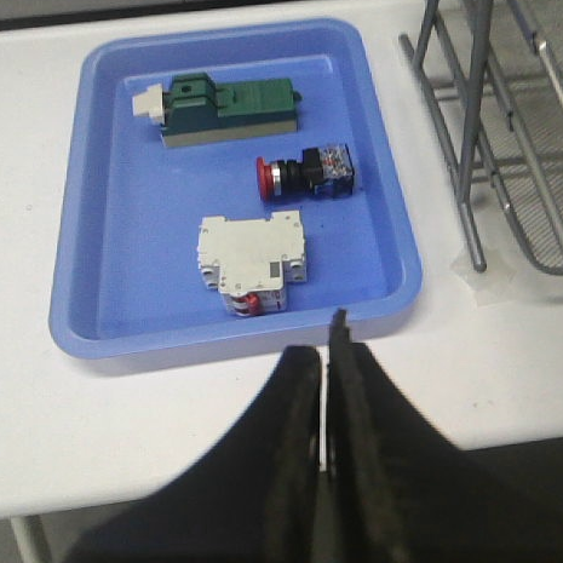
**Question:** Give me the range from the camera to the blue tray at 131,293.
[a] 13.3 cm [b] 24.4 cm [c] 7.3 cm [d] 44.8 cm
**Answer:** d

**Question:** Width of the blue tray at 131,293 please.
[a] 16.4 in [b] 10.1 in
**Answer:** b

